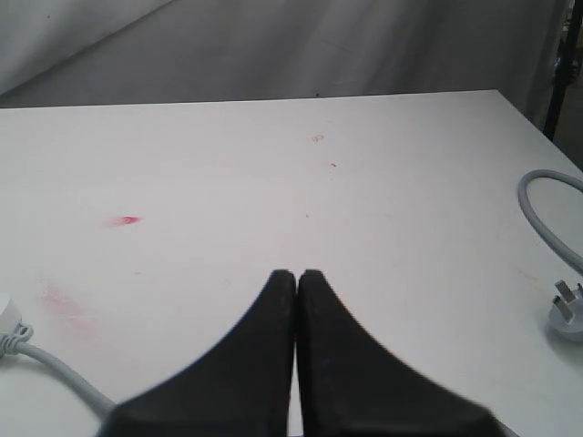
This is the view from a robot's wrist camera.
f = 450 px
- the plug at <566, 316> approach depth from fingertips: 14.3 centimetres
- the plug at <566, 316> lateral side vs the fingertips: right
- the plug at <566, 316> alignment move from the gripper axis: 17.6 centimetres to the right, 9.9 centimetres down
